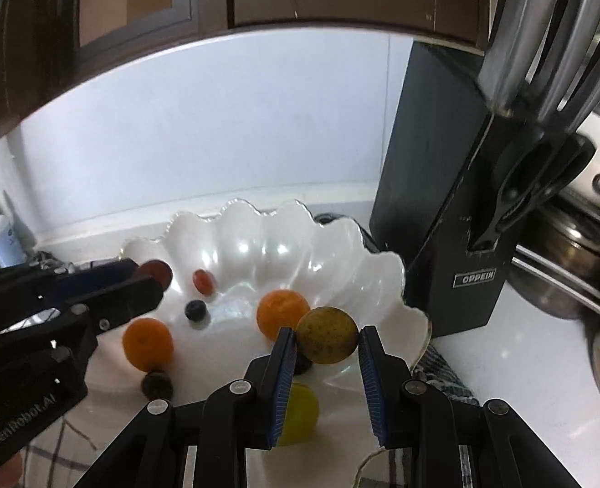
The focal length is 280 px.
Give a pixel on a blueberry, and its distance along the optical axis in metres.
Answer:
[196,309], 0.244 metres

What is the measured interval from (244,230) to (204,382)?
15.2 cm

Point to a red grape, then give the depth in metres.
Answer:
[202,282], 0.271 metres

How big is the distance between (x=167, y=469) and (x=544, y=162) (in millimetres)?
187

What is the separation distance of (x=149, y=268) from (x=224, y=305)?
0.138 m

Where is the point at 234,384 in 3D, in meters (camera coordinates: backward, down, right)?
(-0.079, 0.043, -0.021)

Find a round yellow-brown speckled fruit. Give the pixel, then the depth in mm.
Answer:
[328, 334], 110 mm

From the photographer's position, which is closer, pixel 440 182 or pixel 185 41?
pixel 440 182

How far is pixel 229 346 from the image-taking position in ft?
0.735

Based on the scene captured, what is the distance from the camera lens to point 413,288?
0.661 ft

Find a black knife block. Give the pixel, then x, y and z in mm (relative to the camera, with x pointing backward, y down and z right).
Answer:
(455, 200), at (-143, -26, 89)

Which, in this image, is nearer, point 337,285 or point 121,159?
point 337,285

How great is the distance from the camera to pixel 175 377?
0.200m

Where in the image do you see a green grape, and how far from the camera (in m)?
(298, 414), 0.139 m

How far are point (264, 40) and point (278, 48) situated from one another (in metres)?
0.017

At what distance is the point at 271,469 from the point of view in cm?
13.3

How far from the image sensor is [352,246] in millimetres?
240

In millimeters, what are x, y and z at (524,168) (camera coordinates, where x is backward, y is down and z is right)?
(-102, -39, 109)

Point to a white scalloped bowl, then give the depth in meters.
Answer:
(250, 246), 0.284 meters

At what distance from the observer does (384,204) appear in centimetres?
25.9

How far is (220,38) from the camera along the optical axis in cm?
22.3

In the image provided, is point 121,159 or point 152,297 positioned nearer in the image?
point 152,297

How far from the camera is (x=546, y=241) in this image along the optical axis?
0.195 meters
